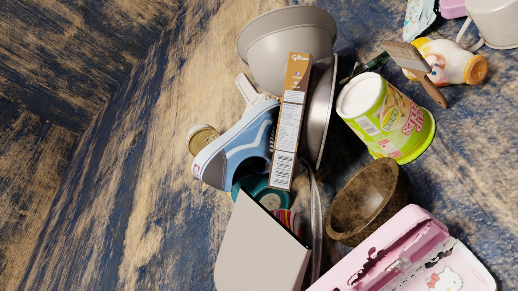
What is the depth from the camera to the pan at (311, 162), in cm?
55.0
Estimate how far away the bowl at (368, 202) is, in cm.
45.6
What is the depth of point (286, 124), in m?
0.73
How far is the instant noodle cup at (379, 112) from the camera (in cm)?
49.8
